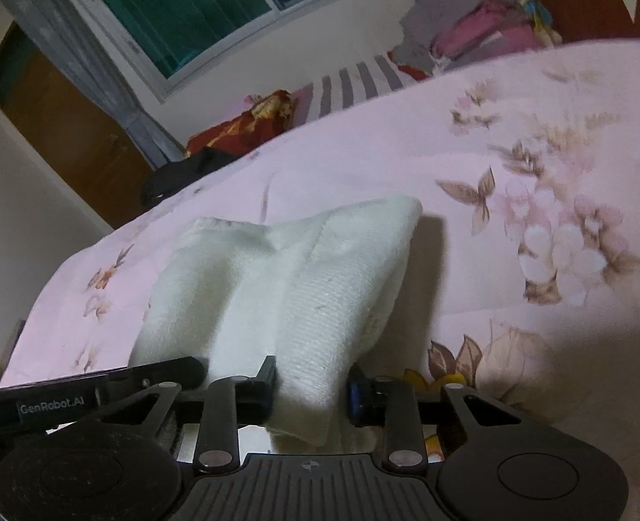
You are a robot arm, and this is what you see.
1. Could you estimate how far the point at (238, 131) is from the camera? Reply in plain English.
Estimated at 4.0 ft.
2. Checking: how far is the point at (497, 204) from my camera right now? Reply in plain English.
It's 0.7 ft away.
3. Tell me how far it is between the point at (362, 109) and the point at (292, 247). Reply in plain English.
About 0.9 ft.
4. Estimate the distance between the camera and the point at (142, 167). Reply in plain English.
It's roughly 6.3 ft from the lens.
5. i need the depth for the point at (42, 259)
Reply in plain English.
It's about 5.9 ft away.
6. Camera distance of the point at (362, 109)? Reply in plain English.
Close to 1.2 ft.
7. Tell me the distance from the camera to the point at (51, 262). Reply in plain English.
It's 6.1 ft away.
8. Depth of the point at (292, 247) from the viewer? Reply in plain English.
It's roughly 0.6 ft from the lens.
